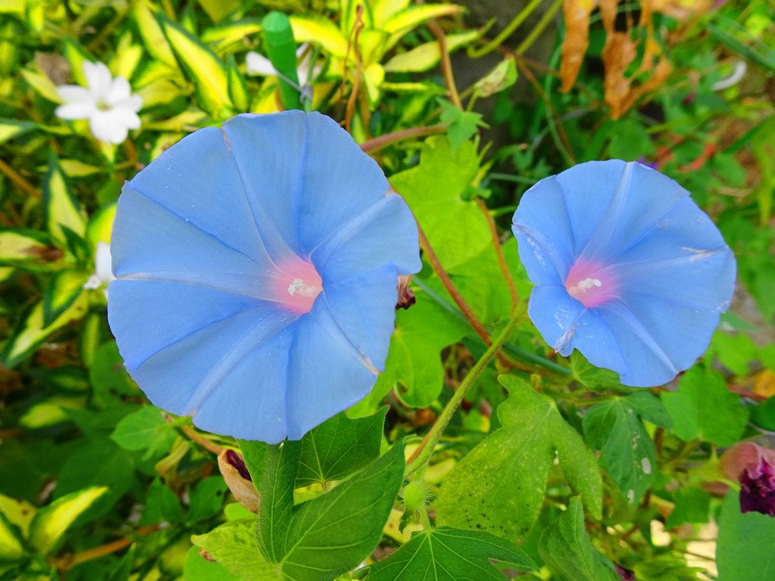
Input: Which is nearer to us in this shot, the green plastic stake or the green stem seen at 456,400?
Output: The green stem is nearer the lens.
Input: What's the camera depth reading for the brown stem seen at 453,289 in cm?
Output: The depth is 20.6 centimeters.
Input: Estimate the distance between the camera and the spot at 154,444. [cm]
Output: Its depth is about 23.4 centimeters.
Input: Would the spot at 617,453 be farther from the viewpoint than the spot at 86,460? Yes or no?
Output: No.
